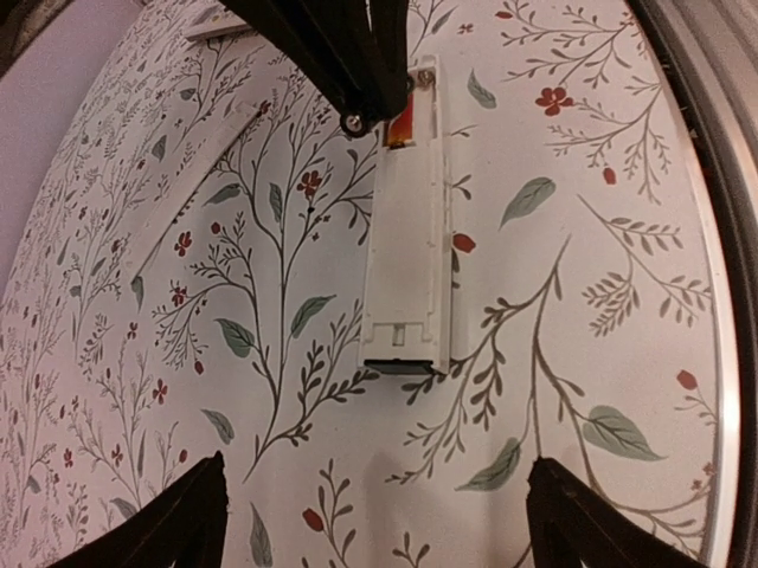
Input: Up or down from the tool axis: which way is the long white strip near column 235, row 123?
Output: Up
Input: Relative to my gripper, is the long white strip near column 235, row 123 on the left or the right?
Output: Left
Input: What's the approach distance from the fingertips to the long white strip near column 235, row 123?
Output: 21.2 cm
